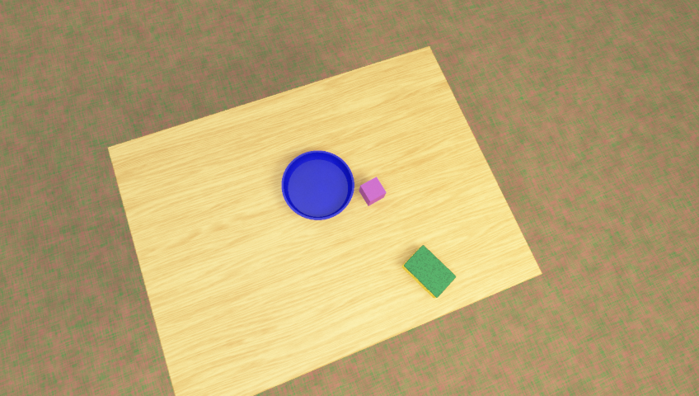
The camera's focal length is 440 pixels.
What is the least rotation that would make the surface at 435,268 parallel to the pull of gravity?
90°

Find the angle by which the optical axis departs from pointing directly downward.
16°

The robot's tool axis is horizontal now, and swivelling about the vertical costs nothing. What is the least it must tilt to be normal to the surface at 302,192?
90°

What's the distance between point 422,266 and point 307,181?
11.3 in

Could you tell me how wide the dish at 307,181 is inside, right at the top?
5.4 in

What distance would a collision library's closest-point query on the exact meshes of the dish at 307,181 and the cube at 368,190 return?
0.5 in

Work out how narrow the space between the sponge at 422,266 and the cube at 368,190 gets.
4.9 in

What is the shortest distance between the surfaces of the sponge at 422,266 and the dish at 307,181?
6.3 in

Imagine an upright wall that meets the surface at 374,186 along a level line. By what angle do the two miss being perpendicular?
0°

